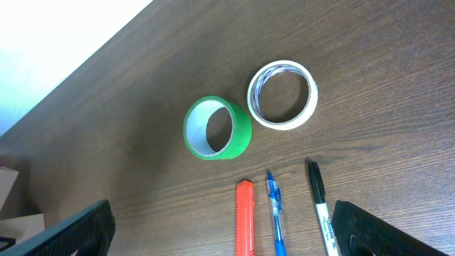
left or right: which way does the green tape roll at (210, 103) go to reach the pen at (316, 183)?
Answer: Right.
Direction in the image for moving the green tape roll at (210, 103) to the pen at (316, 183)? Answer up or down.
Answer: Down.
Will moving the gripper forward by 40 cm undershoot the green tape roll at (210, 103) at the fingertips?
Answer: Nope.
